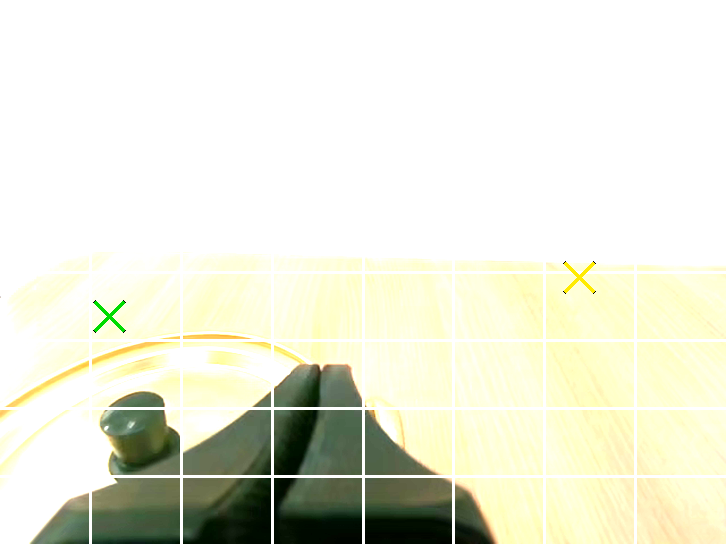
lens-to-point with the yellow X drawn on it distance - 47.5 centimetres
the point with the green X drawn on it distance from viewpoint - 39.6 centimetres
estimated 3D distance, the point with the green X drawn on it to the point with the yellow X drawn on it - 46.9 centimetres
